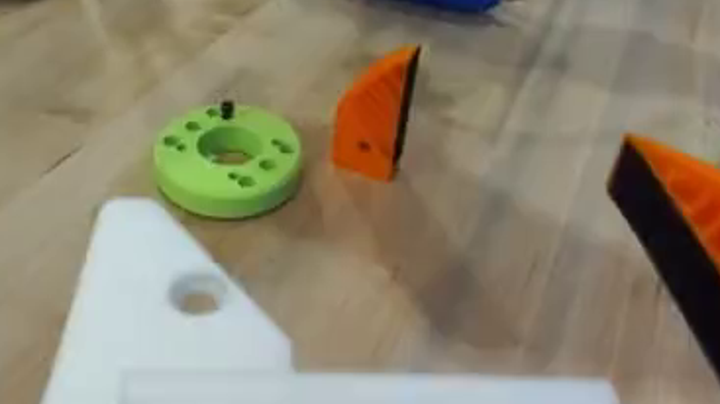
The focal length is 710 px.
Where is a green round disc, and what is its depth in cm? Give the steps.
Location: (226, 159)
Endpoints: (154, 162), (301, 162)
Span in pixels = 301 - 154 = 147 px
Physical span ≈ 8.5 cm
Depth = focal length · physical span / span in pixels = 710 · 8.5 / 147 = 41.1 cm
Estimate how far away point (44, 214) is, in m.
0.400
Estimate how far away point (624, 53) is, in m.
0.574
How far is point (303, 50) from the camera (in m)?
0.557
